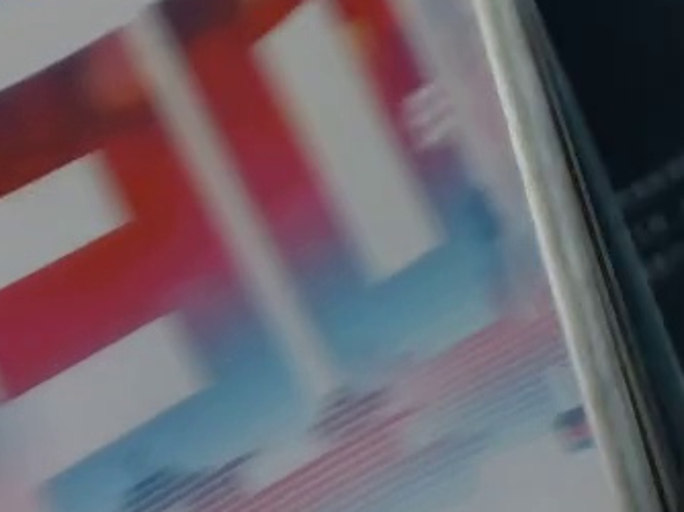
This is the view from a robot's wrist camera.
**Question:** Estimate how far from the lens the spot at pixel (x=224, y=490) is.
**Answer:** 25.1 centimetres

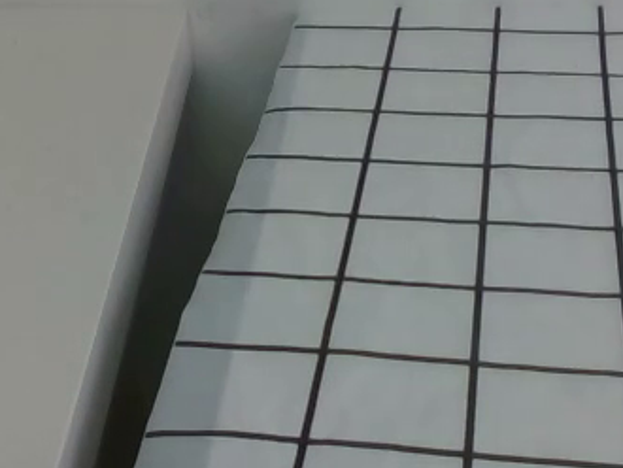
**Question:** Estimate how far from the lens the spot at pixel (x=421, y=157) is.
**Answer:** 43.7 centimetres

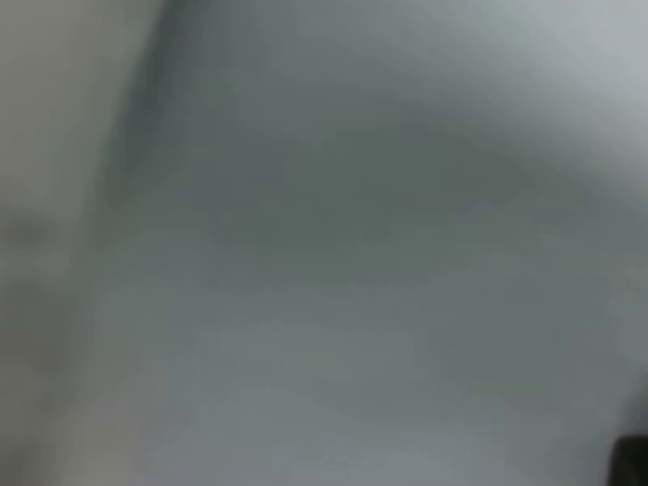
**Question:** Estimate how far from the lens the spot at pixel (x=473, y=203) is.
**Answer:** 11.9 centimetres

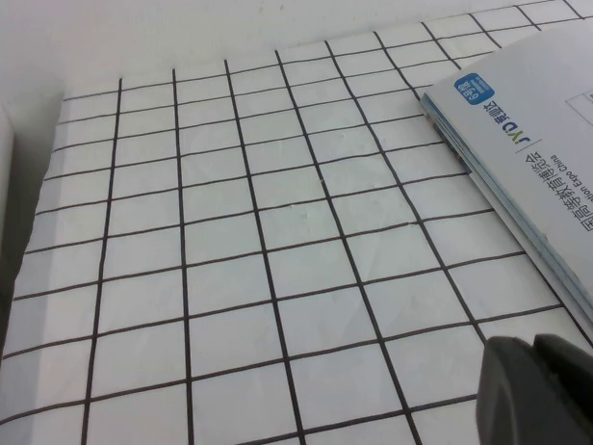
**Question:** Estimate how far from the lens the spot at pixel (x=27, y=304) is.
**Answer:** 31.8 centimetres

